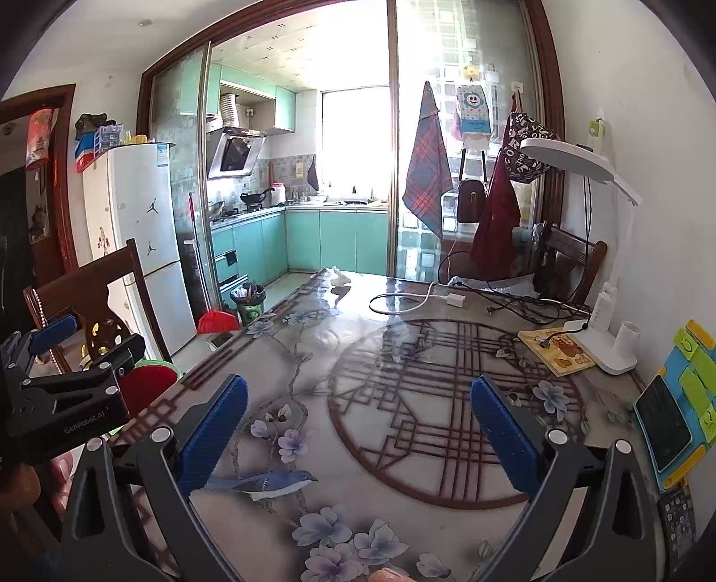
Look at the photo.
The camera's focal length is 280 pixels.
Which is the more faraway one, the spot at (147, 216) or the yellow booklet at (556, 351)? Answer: the spot at (147, 216)
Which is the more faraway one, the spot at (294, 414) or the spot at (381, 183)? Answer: the spot at (381, 183)
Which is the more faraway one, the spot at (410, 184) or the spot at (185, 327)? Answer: the spot at (185, 327)
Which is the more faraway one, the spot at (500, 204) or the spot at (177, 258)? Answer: the spot at (177, 258)
